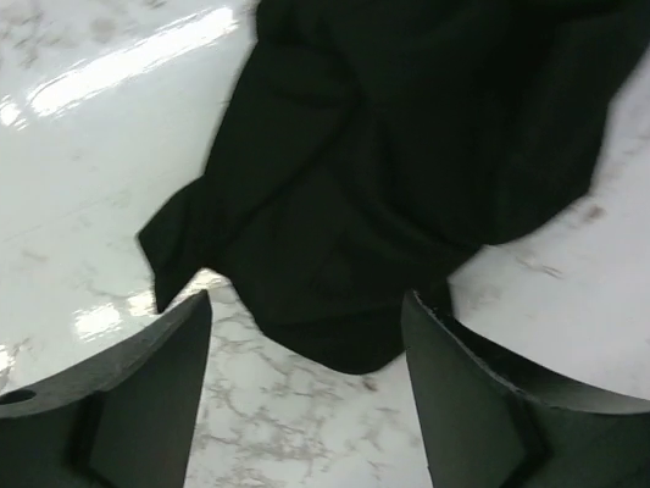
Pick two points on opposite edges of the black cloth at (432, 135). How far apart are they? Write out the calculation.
Real size ≈ 17.5 cm
Edge pixels: (256, 45), (566, 205)
Size in the image = √((566 - 256)² + (205 - 45)²) = 349 px
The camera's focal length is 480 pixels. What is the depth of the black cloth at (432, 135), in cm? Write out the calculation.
Depth = focal length × real size / size in the image = 480 × 17.5 / 349 = 24.1 cm
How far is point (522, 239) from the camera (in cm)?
27.4
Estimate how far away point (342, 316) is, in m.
0.252
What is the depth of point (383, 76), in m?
0.212
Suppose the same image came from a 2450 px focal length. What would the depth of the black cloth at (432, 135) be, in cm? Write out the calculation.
Depth = focal length × real size / size in the image = 2450 × 17.5 / 349 = 122.9 cm
